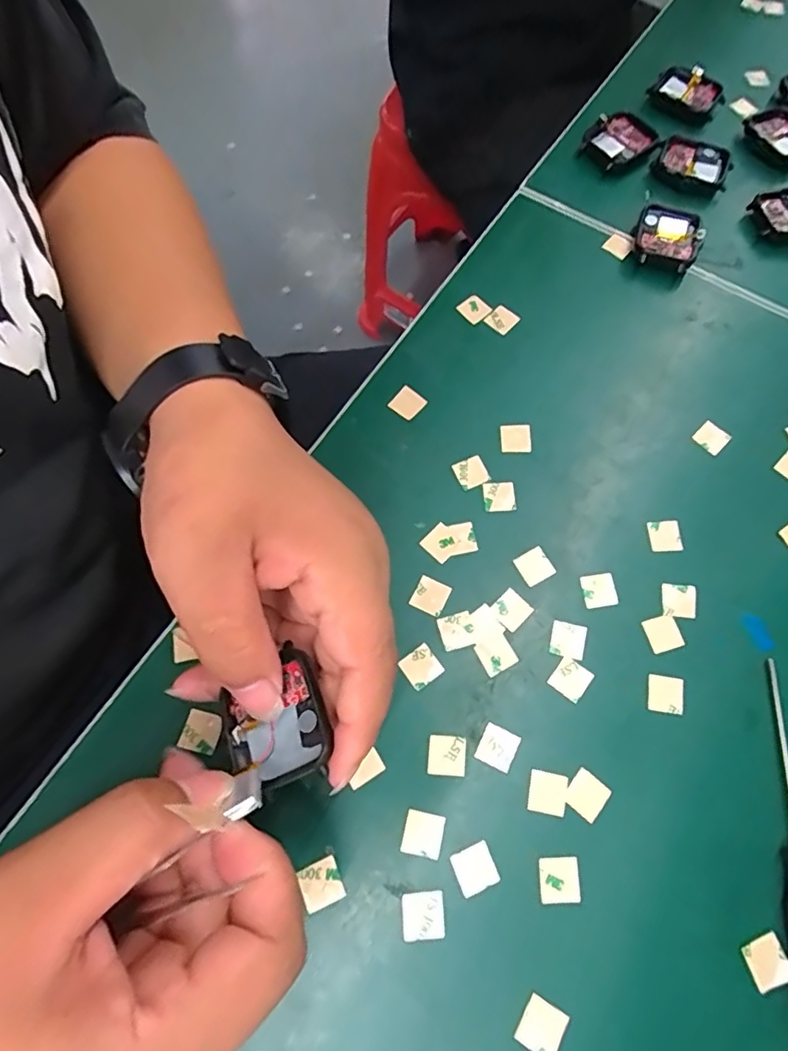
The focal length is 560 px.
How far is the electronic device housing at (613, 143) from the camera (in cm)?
36.3
